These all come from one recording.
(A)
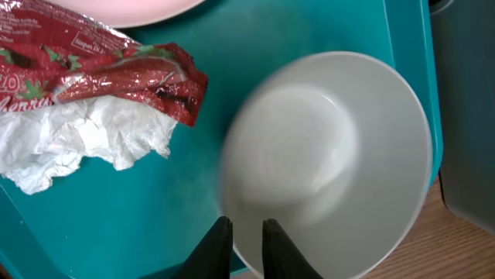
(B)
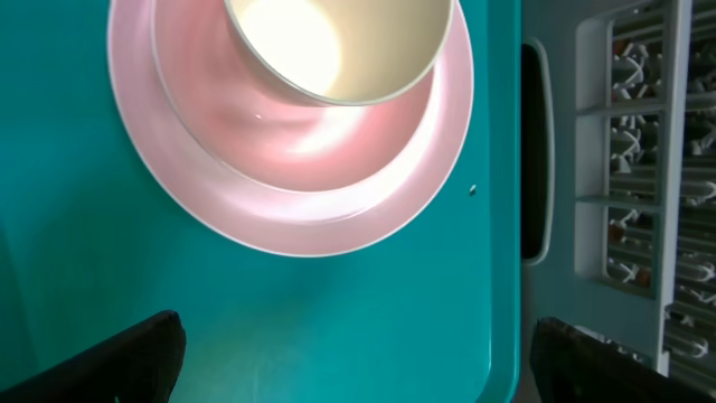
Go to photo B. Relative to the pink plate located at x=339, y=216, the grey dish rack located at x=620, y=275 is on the right in the image.
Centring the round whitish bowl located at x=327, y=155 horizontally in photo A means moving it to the left.
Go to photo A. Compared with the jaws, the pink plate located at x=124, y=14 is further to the left in the image.
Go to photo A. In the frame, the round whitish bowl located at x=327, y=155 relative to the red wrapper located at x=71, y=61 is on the right.
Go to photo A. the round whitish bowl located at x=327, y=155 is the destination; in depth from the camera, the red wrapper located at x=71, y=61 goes farther
